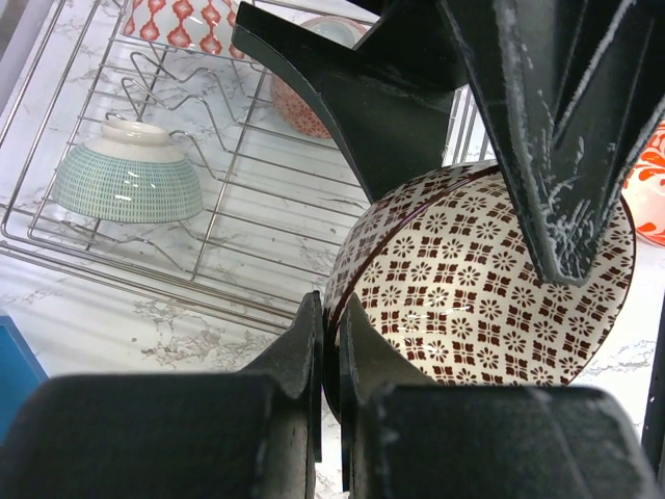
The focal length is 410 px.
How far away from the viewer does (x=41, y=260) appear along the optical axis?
1.325ft

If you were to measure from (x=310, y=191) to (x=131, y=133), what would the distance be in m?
0.168

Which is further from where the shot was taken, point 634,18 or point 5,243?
point 5,243

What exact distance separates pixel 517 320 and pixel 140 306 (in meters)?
0.345

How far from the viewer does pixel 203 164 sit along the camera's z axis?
417 millimetres

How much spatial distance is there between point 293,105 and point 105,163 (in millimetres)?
162

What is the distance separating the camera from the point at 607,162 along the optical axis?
0.099 metres

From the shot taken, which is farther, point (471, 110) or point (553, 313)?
point (471, 110)

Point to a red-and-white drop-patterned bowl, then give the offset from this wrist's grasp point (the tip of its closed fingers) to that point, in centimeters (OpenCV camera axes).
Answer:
(183,19), offset (-11.7, -19.5, 15.8)

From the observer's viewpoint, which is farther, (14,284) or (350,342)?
(14,284)

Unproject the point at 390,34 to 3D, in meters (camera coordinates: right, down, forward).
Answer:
(0.020, -0.083, 0.155)

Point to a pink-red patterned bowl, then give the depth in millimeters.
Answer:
(296, 108), 363 millimeters

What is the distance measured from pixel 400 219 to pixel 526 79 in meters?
0.047

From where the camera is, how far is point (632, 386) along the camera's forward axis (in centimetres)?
36.5

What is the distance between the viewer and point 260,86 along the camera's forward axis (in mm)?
427

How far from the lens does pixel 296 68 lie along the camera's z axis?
156 mm

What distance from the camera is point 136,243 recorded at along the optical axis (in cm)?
40.4

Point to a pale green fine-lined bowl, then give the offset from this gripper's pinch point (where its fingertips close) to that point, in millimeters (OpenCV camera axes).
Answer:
(127, 177), offset (-149, -71, 139)

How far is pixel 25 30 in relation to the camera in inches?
17.42

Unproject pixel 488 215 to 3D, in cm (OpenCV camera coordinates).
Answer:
(6.2, -1.5, 16.8)
